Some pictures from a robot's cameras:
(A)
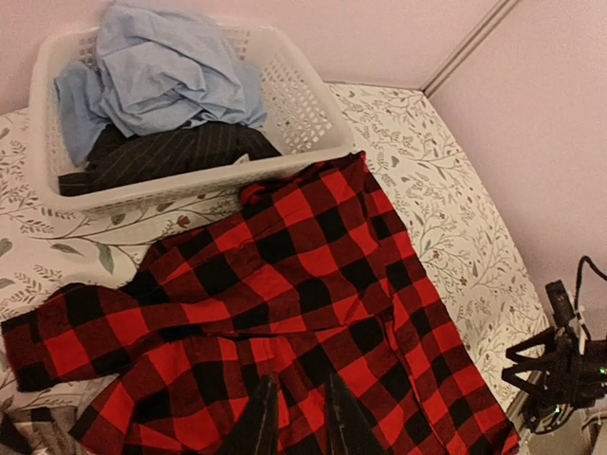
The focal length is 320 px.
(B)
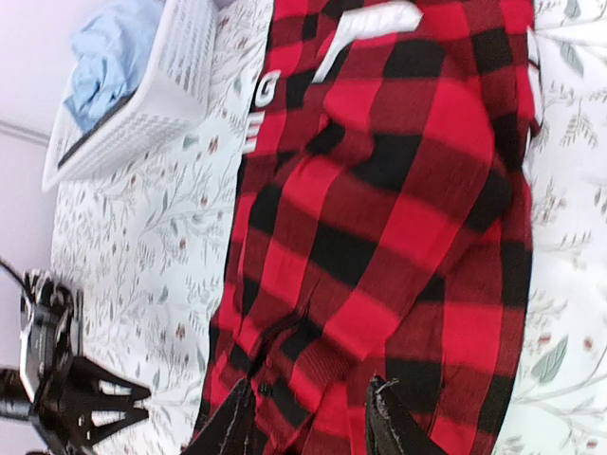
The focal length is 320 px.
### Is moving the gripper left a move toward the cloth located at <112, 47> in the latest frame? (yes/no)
yes

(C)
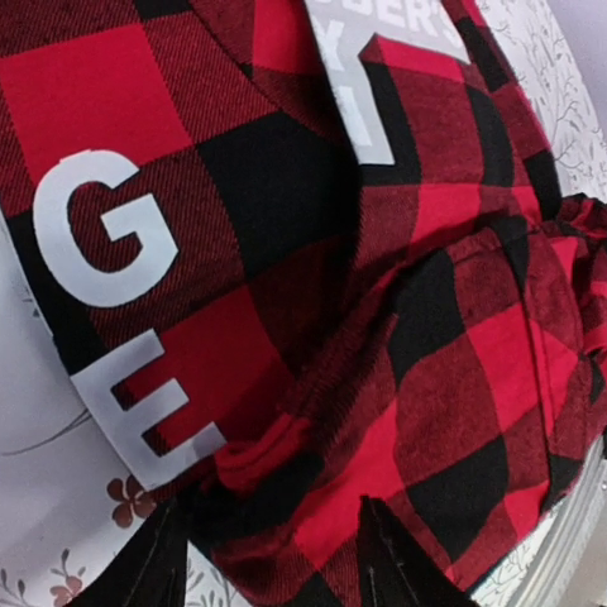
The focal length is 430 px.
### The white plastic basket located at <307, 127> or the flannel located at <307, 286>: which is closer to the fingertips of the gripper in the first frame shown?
flannel

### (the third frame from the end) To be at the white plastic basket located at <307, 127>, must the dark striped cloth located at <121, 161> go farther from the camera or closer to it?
farther

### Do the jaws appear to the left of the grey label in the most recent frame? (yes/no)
yes

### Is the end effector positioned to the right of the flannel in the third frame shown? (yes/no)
no

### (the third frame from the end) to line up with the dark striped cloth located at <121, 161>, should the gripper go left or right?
left

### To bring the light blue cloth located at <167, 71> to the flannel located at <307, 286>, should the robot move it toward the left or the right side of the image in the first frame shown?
right

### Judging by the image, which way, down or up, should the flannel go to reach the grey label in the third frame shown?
up

